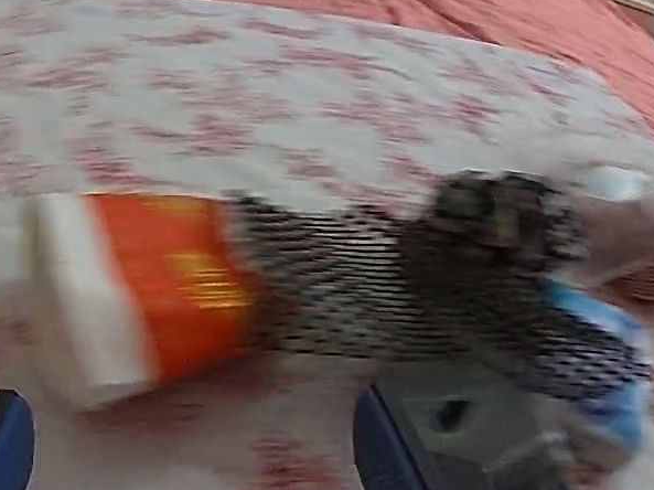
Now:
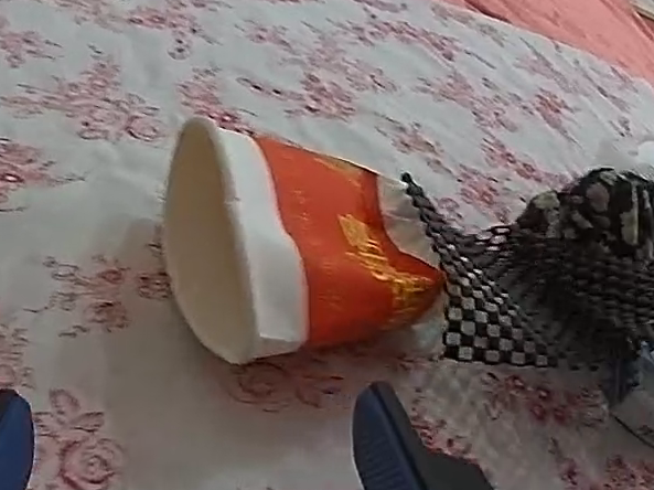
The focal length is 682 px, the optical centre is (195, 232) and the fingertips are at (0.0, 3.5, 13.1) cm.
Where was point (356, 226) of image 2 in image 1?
[193, 263]
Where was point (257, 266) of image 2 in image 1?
[87, 320]
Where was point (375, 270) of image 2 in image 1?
[214, 299]
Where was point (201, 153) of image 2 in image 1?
[31, 223]
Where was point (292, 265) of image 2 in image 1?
[127, 312]
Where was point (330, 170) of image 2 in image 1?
[165, 212]
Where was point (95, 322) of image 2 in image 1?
out of view
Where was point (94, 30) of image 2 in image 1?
out of view
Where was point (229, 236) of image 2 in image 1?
[55, 298]
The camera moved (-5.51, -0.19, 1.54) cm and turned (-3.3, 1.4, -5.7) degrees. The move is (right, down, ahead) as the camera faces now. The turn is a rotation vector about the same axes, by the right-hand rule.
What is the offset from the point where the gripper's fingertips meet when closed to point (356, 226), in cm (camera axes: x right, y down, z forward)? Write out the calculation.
Same point in image 1: (193, 263)
Lens distortion: small
Without the rotation = (193, 263) rotated by (3.3, -1.4, 5.7) degrees = (175, 223)
Disparity in x = 175 - 356 = -181 px
Pixels from centre = 175 - 195 = -20 px
Depth = (focal length * move right - pixels from centre * move ahead) / disparity = (682 * (-5.51) - (-20) * 1.54) / (-181) = (-3757.82 - (-30.8)) / (-181) = -3727.02 / (-181) = 20.6 cm
Right of the camera = (x - centre x) * depth / focal length = (356 - 195) * 20.6 / 682 = 4.9 cm
Down from the camera = (y - centre y) * depth / focal length = (226 - 232) * 20.6 / 682 = -0.2 cm
Offset = (right, down, depth) - fingertips = (4.9, -0.2, 20.6) - (0.0, 3.5, 13.1) = (4.9, -3.7, 7.5) cm
Between the fingers? no
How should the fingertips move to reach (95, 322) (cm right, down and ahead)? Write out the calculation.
Same point in image 1: out of view, so can't triangulate
Estimated depth ≈ 19.8 cm
Right of the camera = (x - centre x) * depth / focal length = (95 - 195) * 19.8 / 682 = -2.9 cm
Down from the camera = (y - centre y) * depth / focal length = (322 - 232) * 19.8 / 682 = 2.6 cm
Offset = (right, down, depth) - fingertips = (-2.9, 2.6, 19.8) - (0.0, 3.5, 13.1) = (-2.9, -0.9, 6.7) cm
Between the fingers? no
